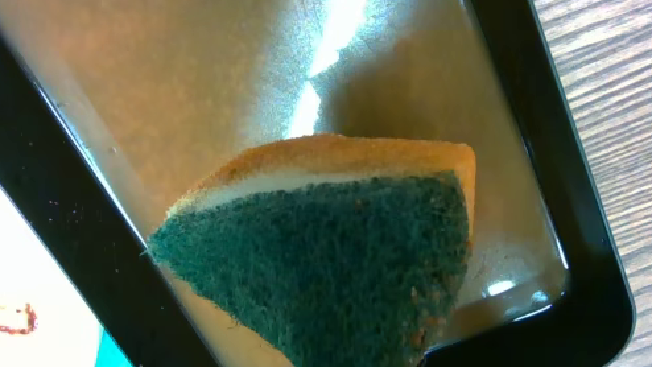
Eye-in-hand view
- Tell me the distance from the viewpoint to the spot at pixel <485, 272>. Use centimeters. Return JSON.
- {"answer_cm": 19.1}
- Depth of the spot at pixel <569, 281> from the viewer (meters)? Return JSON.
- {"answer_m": 0.186}
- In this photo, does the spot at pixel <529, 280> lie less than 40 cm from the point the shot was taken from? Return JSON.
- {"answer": true}
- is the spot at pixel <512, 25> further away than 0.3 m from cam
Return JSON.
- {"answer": false}
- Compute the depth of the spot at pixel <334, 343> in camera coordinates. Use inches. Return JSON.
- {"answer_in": 2.9}
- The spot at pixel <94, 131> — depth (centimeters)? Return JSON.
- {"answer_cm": 19.2}
